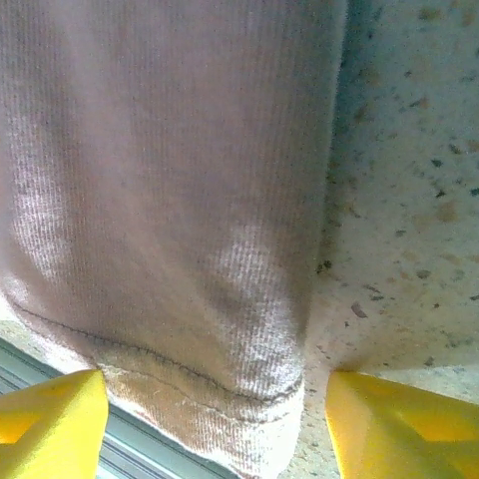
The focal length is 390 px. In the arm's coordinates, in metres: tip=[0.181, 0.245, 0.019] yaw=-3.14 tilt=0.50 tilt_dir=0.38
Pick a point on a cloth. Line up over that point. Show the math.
Cloth: at (107, 165)
Where the gripper would land: (215, 388)
Gap right in the picture ≈ -0.019 m
Gap up in the picture ≈ 0.055 m
Picture right, in the arm's axes = (cos(yaw), sin(yaw)) = (cos(-3.14), sin(-3.14)) = (-1.000, -0.002)
Picture up, in the arm's axes = (-sin(yaw), cos(yaw)) = (0.002, -1.000)
Move = gap right × picture right + gap up × picture up = -0.019 × (-1.000, -0.002) + 0.055 × (0.002, -1.000) = (0.019, -0.055) m
Goal = tip + move = (0.181, 0.245) + (0.019, -0.055) = (0.200, 0.190) m
Length of the move = √(0.019² + (-0.055)²) = 0.058 m
Lined up before the move (within 0.02 m)? 0.058 ≥ 0.02, so no
